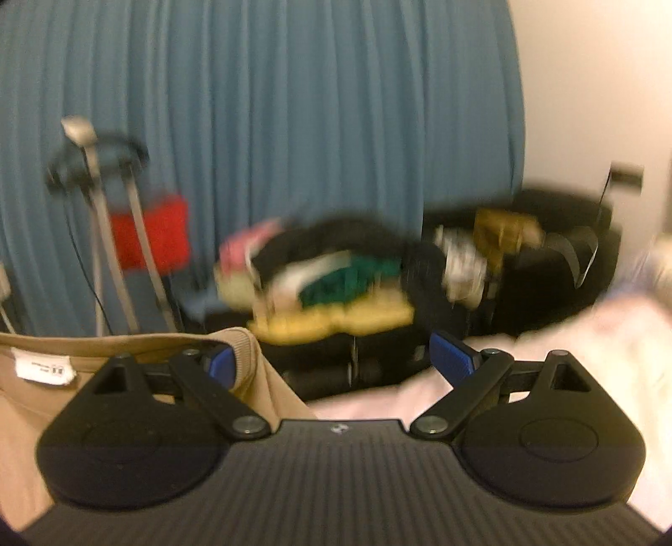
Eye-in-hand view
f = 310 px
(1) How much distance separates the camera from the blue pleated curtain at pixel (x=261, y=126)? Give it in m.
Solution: Somewhere near 1.130 m.
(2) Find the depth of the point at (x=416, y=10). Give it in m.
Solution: Roughly 1.100 m from the viewpoint.
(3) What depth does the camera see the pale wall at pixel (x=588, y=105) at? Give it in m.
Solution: Depth: 0.911 m.
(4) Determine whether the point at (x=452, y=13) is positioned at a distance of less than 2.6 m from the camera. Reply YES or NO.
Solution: YES
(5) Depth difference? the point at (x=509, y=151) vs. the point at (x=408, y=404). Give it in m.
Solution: Around 1.107 m deeper.
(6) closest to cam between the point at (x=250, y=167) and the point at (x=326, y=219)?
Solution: The nearer one is the point at (x=326, y=219).
